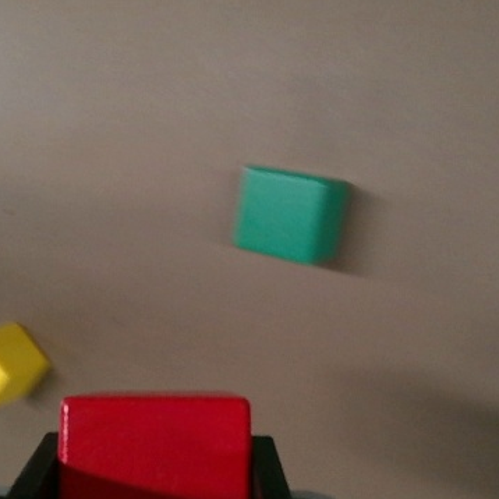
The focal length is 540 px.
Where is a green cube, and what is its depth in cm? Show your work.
Position in the image: (289, 211)
Endpoints: (282, 259), (298, 174)
Span in the image = √((298 - 282)² + (259 - 174)²) = 86 px
Actual span ≈ 4.8 cm
Distance from the camera = focal length · actual span / span in the image = 540 · 4.8 / 86 = 30.1 cm
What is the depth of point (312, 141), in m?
0.340
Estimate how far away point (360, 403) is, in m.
0.345
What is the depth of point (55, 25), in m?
0.425
